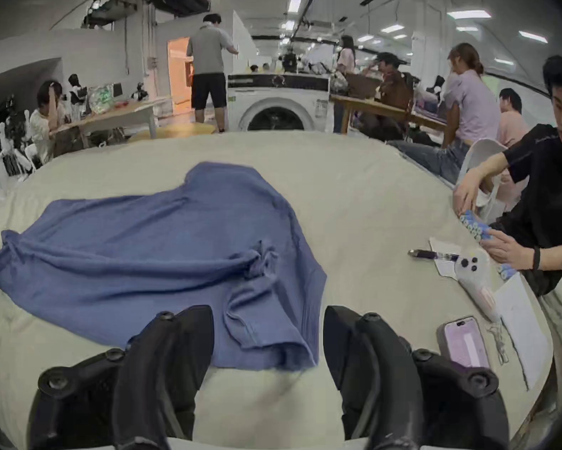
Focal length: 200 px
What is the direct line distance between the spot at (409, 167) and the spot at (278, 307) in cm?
69.2 cm
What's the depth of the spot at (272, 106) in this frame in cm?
102.9 cm
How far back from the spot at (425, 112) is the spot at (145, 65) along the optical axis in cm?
242.6 cm
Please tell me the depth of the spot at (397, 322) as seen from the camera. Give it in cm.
20.0 cm
